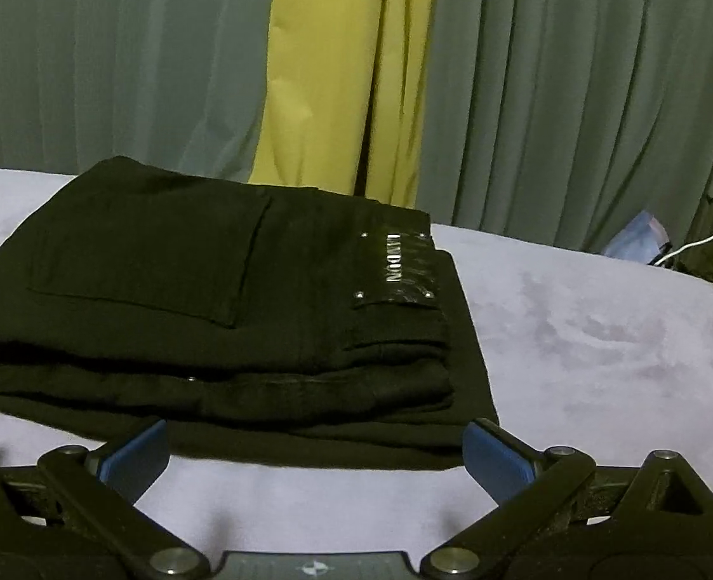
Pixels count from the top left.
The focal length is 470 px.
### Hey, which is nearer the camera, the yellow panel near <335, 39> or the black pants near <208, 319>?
black pants

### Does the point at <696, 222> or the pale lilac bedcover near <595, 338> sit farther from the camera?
point at <696, 222>

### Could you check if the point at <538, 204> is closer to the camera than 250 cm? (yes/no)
Yes.

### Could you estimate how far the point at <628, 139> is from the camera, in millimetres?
1084

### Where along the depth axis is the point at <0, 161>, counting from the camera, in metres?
1.147

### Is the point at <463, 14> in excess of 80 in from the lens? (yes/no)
No.

